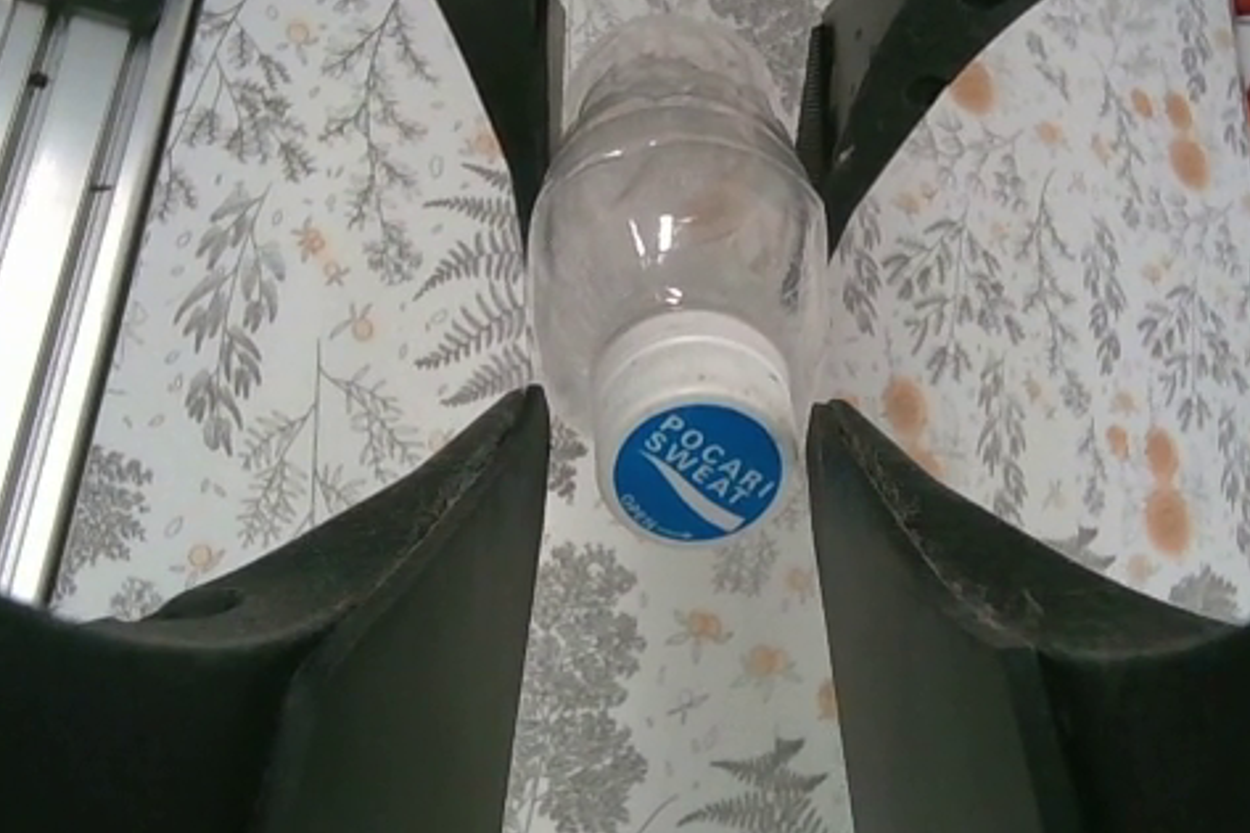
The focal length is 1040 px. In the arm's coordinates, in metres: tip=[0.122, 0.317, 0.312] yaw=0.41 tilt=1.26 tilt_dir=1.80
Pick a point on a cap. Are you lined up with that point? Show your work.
Cap: pixel (696, 448)
Going straight down, the gripper lands at: (674, 420)
Offset right in the image ≈ 0.002 m
Offset up in the image ≈ -0.004 m
Image right, in the arm's axes = (cos(yaw), sin(yaw)) = (cos(0.41), sin(0.41)) = (0.917, 0.399)
Image up, in the arm's axes = (-sin(yaw), cos(yaw)) = (-0.399, 0.917)
Move = offset right × image right + offset up × image up = 0.002 × (0.917, 0.399) + (-0.004) × (-0.399, 0.917) = (0.003, -0.003) m
Goal = tip + move = (0.122, 0.317) + (0.003, -0.003) = (0.125, 0.314) m
Length of the move = √(0.003² + (-0.003)²) = 0.004 m
Lined up (within 0.02 m)? 0.004 < 0.02, so yes
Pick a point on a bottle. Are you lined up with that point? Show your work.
Bottle: pixel (677, 239)
Going straight down, the gripper lands at: (674, 420)
Offset right in the image ≈ 0.007 m
Offset up in the image ≈ 0.034 m
Image right, in the arm's axes = (cos(yaw), sin(yaw)) = (cos(0.41), sin(0.41)) = (0.917, 0.399)
Image up, in the arm's axes = (-sin(yaw), cos(yaw)) = (-0.399, 0.917)
Move = offset right × image right + offset up × image up = 0.007 × (0.917, 0.399) + 0.034 × (-0.399, 0.917) = (-0.007, 0.034) m
Goal = tip + move = (0.122, 0.317) + (-0.007, 0.034) = (0.115, 0.351) m
Length of the move = √((-0.007)² + 0.034²) = 0.035 m
Lined up (within 0.02 m)? 0.035 ≥ 0.02, so no
